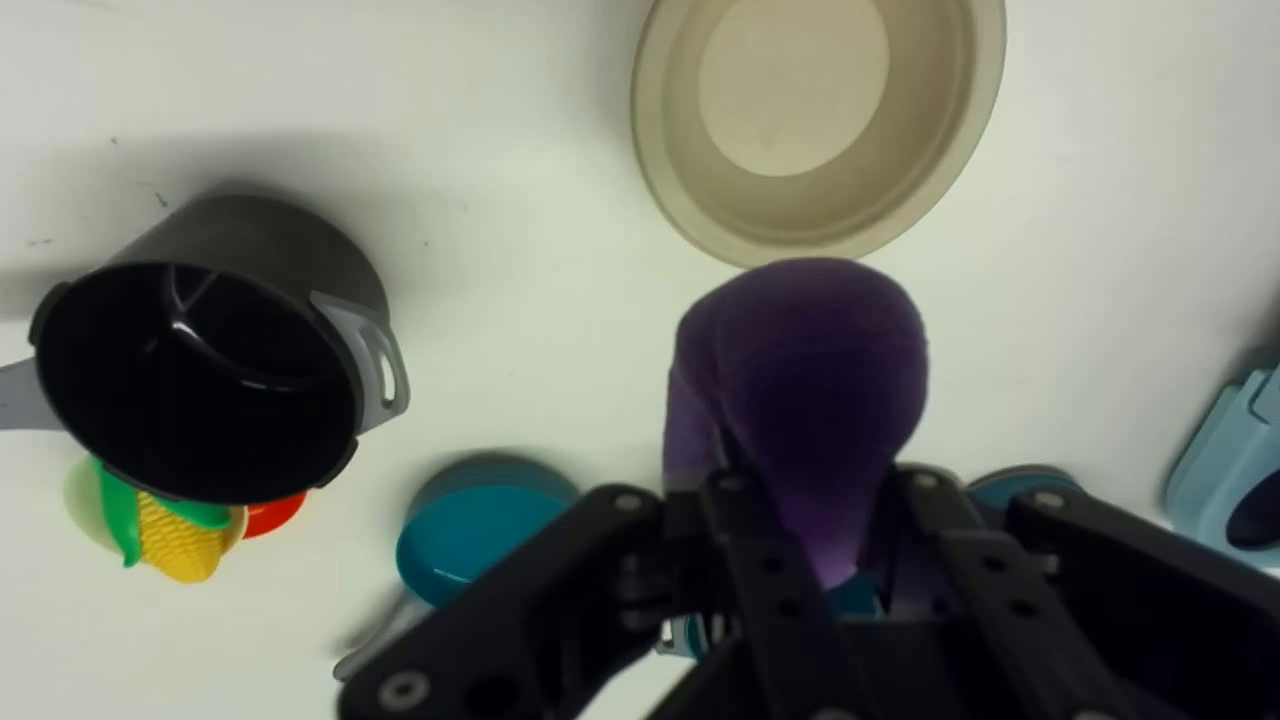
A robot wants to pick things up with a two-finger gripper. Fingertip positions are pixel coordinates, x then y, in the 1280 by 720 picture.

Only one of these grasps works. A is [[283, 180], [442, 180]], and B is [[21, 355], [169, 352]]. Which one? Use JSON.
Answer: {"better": "B", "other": "misses"}

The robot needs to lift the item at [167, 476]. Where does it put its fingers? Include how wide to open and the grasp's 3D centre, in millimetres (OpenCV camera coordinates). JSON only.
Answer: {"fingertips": [[177, 167], [212, 299]], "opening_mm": 54, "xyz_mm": [-170, -48, 279]}

